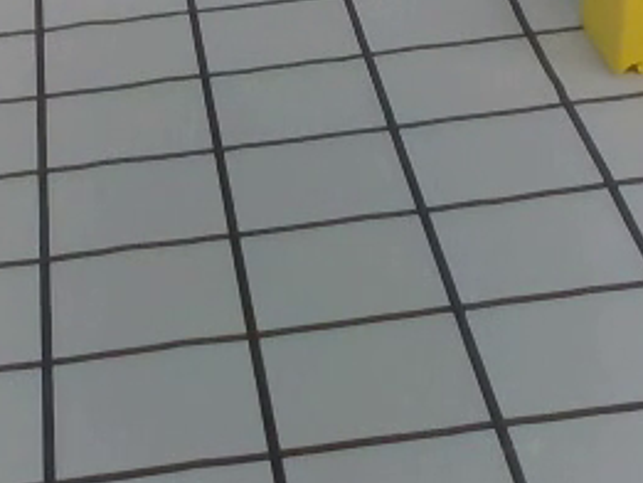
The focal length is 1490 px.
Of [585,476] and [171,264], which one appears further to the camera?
[171,264]

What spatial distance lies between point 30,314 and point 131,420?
51 mm

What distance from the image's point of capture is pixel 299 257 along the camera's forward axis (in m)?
0.393

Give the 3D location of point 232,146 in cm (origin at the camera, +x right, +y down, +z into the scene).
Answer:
(-2.6, -2.8, 43.9)

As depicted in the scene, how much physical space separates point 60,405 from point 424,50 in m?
0.190

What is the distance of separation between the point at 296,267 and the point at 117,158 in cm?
7.6

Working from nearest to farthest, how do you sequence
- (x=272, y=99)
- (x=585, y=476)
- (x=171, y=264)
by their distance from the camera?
(x=585, y=476)
(x=171, y=264)
(x=272, y=99)

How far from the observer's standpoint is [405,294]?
1.243ft

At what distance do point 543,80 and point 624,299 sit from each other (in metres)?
0.109

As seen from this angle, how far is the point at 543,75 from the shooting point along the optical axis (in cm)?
46.6

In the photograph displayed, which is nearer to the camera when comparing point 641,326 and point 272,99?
point 641,326

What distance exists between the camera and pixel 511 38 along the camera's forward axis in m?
0.485

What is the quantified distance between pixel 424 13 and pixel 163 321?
6.91 inches

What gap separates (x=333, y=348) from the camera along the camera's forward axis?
14.27 inches

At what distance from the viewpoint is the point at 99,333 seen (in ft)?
1.213

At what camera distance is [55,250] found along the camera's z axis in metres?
0.400

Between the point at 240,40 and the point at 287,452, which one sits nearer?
the point at 287,452

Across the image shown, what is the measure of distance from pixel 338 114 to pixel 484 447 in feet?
0.488

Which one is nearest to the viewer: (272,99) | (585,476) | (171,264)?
(585,476)

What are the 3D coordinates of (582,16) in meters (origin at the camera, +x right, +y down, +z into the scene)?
(0.083, -0.072, 0.494)

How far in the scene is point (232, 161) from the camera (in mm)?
432

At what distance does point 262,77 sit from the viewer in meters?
0.471

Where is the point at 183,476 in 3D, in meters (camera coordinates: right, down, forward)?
(-0.030, 0.052, 0.328)
